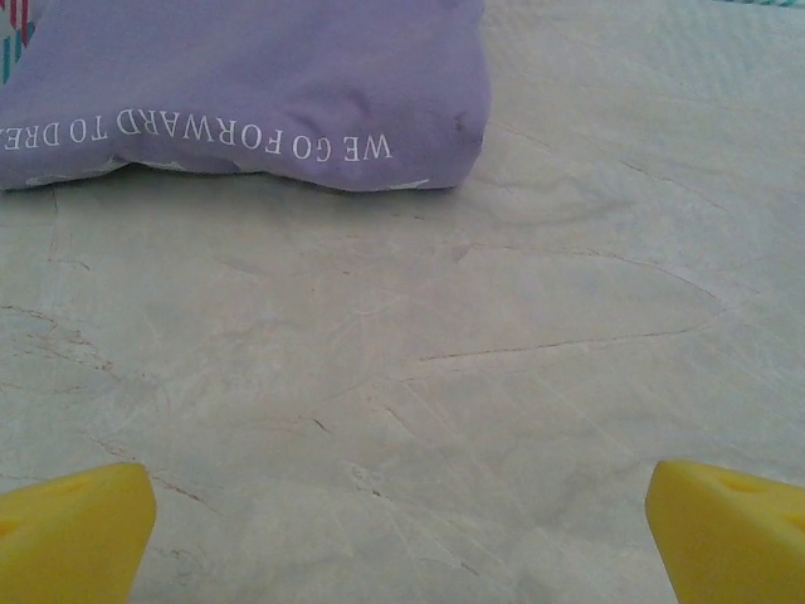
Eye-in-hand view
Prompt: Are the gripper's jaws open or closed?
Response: The jaws are open, with a wide gap between them.

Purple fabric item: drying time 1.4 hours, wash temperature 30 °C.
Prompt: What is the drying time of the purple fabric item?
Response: 1.4 hours

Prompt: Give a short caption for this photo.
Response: Purple printed fabric on a marbled surface

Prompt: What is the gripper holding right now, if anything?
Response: Nothing

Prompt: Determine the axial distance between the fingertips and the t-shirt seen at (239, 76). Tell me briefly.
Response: 15.3 cm from the fingertips.

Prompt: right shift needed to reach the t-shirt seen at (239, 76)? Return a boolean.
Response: false

